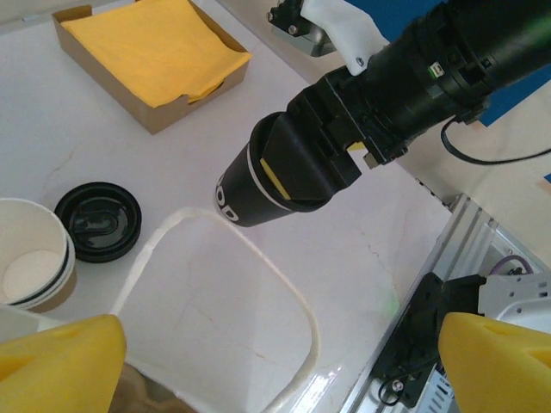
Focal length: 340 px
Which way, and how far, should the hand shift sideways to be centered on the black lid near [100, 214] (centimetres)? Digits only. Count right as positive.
-21.1
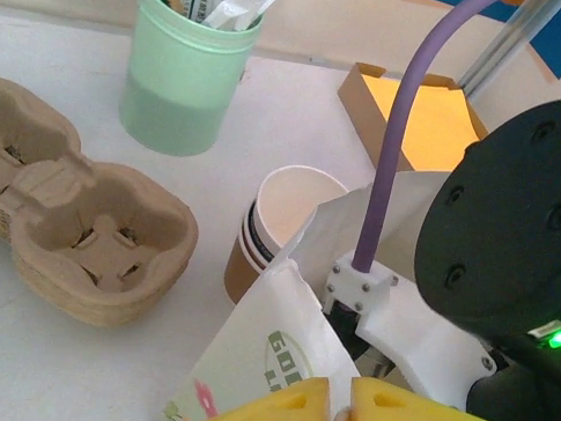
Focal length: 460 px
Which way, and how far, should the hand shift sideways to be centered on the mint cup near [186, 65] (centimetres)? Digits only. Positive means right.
-12.9
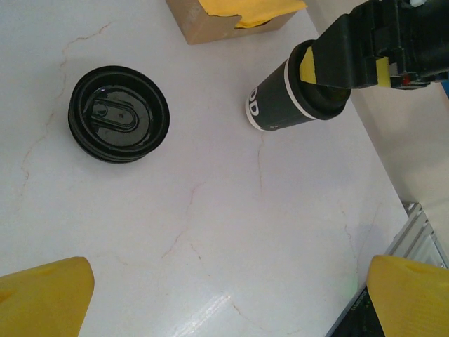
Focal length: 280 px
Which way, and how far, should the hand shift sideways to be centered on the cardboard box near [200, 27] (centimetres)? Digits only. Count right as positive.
-3.5
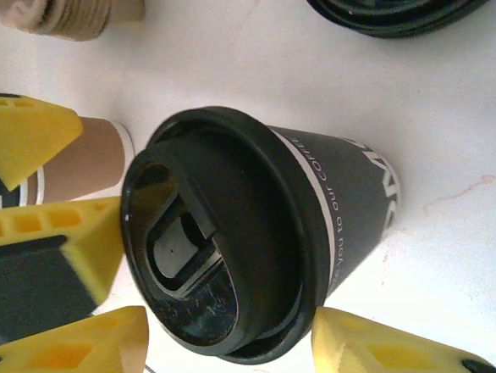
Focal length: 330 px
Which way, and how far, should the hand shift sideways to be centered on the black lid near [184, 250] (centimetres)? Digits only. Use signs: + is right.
-1.4
